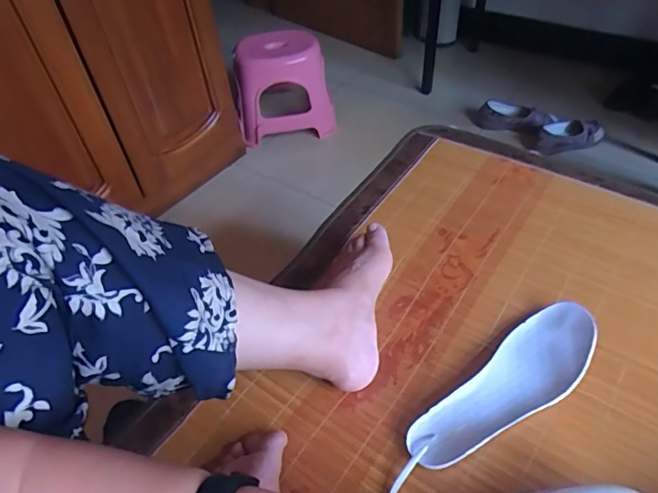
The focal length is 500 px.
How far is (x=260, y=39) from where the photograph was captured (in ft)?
5.21

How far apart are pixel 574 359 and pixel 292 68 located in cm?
134.3

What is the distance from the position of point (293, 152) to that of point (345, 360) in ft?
4.54

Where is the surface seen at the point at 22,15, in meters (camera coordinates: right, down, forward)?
(-0.605, -0.457, 0.989)

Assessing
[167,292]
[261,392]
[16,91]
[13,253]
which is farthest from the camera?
[16,91]

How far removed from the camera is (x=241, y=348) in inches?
17.54

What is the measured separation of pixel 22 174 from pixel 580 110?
2155 millimetres

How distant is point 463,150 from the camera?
2.804ft

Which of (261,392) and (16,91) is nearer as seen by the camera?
(261,392)

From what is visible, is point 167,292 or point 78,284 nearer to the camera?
point 78,284

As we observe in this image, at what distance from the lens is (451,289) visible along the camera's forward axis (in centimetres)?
65.2

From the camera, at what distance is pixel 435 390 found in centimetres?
55.6

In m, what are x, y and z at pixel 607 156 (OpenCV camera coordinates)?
(0.948, -0.305, 1.706)

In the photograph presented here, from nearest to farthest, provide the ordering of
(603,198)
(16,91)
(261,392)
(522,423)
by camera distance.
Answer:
1. (522,423)
2. (261,392)
3. (603,198)
4. (16,91)

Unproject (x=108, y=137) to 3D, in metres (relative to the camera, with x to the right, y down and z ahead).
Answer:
(-0.590, -0.291, 1.343)

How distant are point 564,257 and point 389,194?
26.8 centimetres

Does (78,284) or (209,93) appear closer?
(78,284)

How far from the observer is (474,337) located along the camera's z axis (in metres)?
0.60

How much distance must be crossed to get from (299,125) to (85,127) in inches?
28.07

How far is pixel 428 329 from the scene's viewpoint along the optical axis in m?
0.62

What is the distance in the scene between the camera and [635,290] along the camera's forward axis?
24.70 inches

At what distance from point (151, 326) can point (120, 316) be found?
26 mm

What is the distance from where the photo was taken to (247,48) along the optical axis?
1.58 metres
